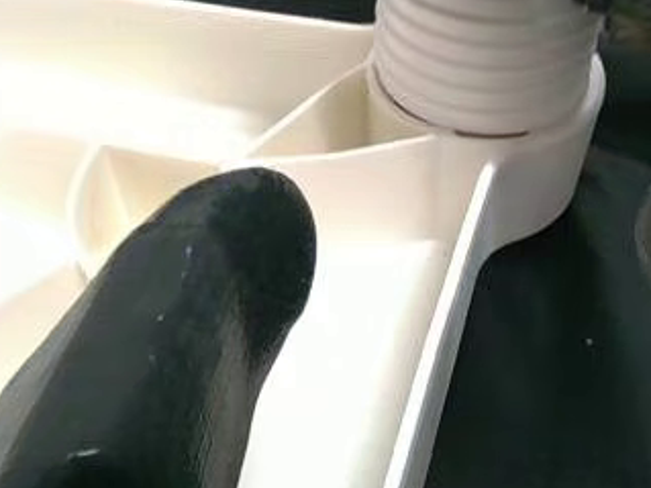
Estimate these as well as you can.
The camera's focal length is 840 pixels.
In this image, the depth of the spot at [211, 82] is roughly 209mm.
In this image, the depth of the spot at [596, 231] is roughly 207mm.
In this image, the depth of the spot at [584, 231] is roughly 207mm.
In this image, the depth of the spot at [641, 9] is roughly 115mm.
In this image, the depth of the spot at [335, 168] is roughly 179mm.
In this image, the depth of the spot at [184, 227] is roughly 81mm.
